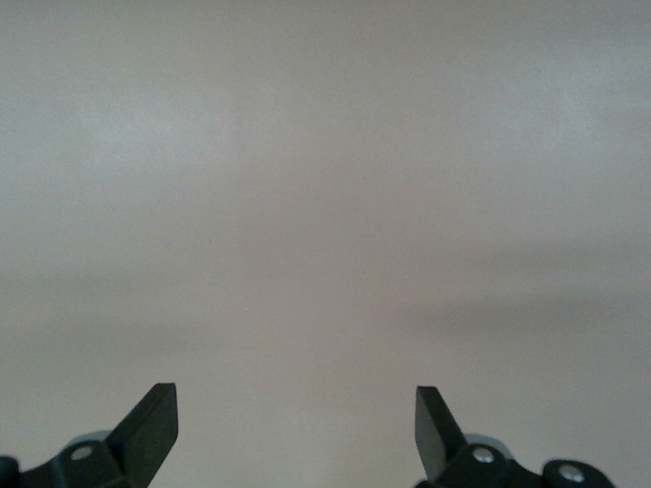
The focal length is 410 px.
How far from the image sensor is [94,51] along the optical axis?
0.507m

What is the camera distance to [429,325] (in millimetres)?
544

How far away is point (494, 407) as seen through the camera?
0.558m

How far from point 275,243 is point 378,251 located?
0.135m

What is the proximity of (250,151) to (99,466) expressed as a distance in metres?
0.452

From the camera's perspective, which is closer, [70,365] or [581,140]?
[581,140]

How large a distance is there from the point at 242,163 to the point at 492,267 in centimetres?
35.0

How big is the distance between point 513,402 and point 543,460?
0.320ft

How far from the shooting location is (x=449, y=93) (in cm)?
49.3

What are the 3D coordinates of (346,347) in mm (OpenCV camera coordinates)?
(29, 142, 556)

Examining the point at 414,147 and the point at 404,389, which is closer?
the point at 414,147

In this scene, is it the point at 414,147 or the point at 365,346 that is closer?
the point at 414,147

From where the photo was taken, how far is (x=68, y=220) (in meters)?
0.546

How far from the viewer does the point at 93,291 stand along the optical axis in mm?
562

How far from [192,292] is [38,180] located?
0.253 meters

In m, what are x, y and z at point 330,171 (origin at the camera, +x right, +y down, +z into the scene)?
(0.007, -0.091, 0.517)

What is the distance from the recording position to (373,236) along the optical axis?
1.733 ft

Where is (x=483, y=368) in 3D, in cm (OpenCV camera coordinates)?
(21.5, 17.0, 54.9)

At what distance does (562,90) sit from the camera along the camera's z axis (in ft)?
1.591

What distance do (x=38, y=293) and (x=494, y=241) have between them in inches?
24.68

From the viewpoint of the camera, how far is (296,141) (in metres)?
0.513
